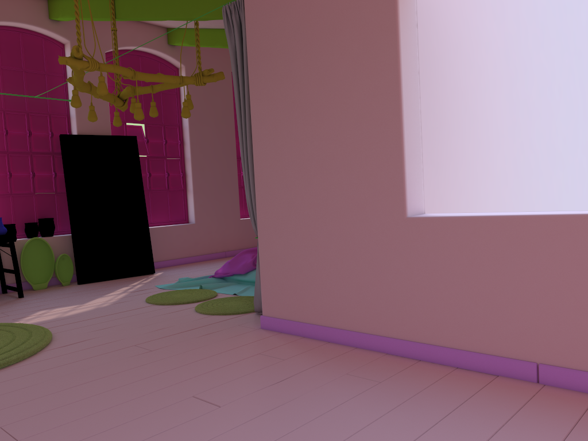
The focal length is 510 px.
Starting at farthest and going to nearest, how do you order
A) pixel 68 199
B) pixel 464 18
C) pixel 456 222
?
pixel 68 199
pixel 464 18
pixel 456 222

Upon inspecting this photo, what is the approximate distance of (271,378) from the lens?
3.10 m

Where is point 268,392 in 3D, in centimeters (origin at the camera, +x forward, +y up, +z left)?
(288, -94, 14)

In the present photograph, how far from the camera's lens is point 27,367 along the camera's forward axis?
11.7 ft

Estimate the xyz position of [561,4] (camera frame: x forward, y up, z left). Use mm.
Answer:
(6031, 2630, -3166)

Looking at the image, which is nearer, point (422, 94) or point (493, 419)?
point (493, 419)

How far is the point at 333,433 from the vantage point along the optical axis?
7.70 feet

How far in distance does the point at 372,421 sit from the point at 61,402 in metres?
1.76

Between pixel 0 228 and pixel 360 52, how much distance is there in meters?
5.19

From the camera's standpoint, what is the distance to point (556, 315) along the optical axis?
8.92ft

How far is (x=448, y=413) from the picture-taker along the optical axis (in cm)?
249

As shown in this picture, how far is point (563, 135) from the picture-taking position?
6.08 metres

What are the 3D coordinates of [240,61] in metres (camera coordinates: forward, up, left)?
(4.32, 1.40, 0.45)

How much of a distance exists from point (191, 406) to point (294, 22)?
9.06 feet

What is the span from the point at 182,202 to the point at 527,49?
6.21 metres

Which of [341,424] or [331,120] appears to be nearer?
[341,424]

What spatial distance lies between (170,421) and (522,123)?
170 inches

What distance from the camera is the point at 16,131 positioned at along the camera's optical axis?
23.8 ft

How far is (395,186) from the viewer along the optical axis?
3323 mm

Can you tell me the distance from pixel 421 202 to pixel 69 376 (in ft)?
8.52

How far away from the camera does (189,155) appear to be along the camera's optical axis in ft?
30.3

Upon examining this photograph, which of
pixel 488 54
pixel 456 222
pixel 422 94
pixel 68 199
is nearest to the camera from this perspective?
pixel 456 222

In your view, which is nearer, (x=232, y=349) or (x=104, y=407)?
(x=104, y=407)
